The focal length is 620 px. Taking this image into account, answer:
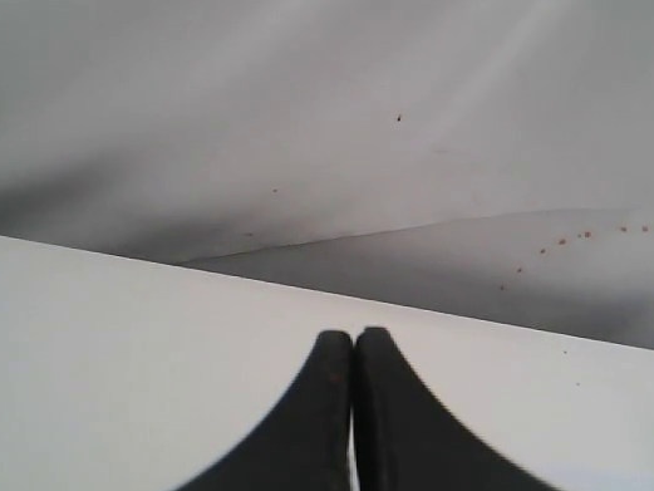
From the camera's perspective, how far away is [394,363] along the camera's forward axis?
100 mm

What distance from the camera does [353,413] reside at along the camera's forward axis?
0.099 metres

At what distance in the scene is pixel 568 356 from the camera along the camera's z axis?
0.692 m

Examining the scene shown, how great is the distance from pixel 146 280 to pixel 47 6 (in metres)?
0.281

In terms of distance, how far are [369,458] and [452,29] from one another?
1.924ft

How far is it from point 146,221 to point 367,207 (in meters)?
0.268

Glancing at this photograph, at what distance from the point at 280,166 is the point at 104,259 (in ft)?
0.700

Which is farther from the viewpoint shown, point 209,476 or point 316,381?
point 316,381

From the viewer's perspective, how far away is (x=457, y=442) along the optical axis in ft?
0.251

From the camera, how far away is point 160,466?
1.502 ft

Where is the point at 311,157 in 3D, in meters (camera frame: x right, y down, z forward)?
(-0.017, -0.100, 0.700)

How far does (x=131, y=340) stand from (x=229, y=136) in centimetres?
24.9

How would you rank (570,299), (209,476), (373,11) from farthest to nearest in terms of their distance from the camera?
(570,299), (373,11), (209,476)

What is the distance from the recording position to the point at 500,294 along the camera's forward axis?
2.667 feet

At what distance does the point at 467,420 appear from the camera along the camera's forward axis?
0.566 metres

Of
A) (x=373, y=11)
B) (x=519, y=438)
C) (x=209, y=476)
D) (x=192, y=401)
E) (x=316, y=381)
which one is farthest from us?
(x=373, y=11)

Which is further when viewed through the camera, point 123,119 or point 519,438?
point 123,119

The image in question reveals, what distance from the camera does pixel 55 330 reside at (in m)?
0.556

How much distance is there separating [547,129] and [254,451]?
0.663m

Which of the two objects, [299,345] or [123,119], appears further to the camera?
[123,119]

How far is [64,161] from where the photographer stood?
711mm

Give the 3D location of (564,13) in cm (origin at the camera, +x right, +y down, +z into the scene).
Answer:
(22.8, -22.3, 58.6)

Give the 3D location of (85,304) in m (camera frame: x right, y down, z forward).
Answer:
(-0.226, 0.055, 0.594)
